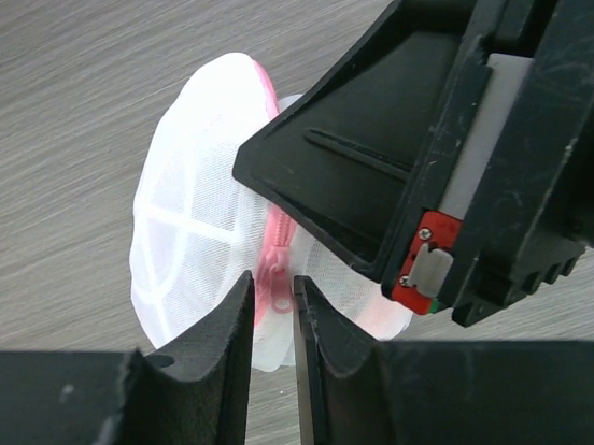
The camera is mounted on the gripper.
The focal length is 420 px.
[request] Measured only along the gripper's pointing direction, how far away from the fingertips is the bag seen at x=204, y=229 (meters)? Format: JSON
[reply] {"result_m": 0.026}
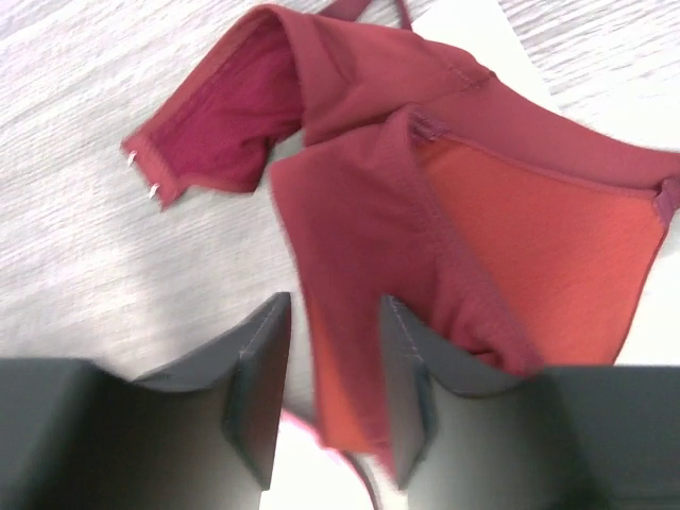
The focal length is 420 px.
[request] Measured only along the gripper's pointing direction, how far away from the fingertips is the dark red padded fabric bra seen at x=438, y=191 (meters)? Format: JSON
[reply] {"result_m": 0.034}
